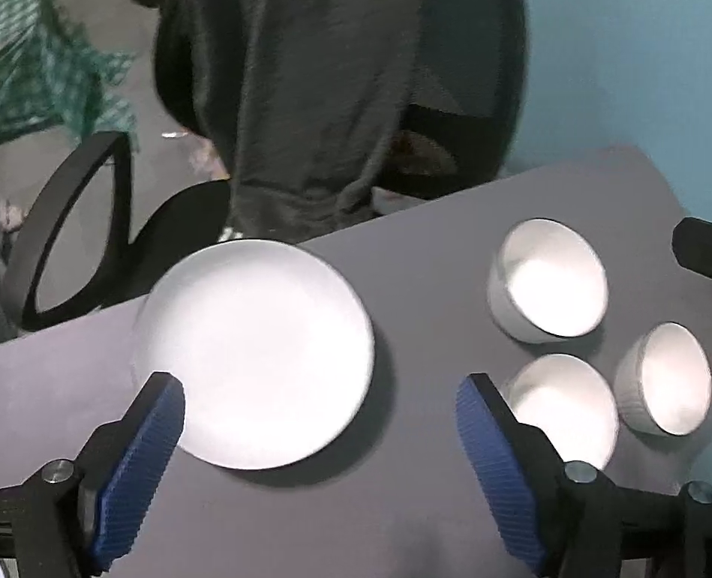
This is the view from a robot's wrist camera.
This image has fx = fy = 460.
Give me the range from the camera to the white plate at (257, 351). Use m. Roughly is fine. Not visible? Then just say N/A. 0.35 m, roughly.
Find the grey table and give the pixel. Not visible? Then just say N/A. (289, 561)
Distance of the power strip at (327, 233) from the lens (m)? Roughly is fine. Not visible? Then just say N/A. N/A
